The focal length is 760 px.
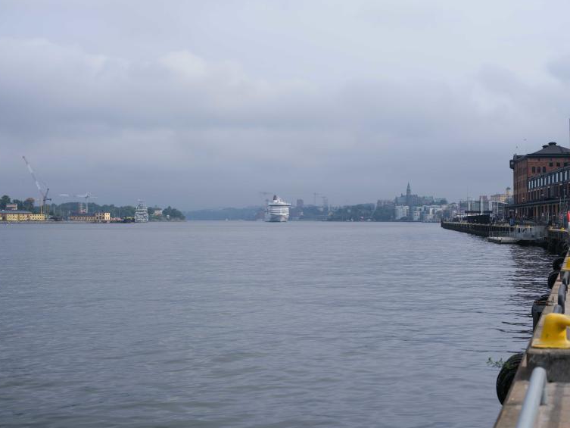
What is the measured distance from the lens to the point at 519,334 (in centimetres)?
2848

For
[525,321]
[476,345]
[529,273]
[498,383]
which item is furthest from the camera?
[529,273]

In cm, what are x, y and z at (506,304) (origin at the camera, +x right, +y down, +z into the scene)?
(1123, 460, 3845)

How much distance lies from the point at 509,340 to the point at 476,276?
1256 inches

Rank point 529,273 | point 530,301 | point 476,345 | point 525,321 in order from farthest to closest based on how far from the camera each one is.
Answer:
point 529,273 → point 530,301 → point 525,321 → point 476,345

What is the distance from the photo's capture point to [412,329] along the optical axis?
3013 centimetres

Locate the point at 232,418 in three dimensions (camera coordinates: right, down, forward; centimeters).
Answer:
(-121, 472, 1749)

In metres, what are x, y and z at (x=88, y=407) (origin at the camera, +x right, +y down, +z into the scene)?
(-4.78, 4.72, 18.43)

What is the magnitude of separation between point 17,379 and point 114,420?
5756 mm

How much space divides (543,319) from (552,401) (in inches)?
145

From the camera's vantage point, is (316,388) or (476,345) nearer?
(316,388)

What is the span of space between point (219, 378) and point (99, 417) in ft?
15.3

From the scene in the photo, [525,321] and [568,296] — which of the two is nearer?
[568,296]

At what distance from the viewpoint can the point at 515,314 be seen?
114ft

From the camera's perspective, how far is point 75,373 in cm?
2248

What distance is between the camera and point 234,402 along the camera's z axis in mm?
18876

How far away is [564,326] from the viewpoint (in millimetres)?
11895

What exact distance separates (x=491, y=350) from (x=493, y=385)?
5312 millimetres

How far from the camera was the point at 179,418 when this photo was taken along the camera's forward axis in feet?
57.6

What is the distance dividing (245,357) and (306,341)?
3643 mm

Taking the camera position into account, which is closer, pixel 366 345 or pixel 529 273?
pixel 366 345

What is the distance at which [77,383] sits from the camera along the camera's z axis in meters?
21.1

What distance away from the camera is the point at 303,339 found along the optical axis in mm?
27891
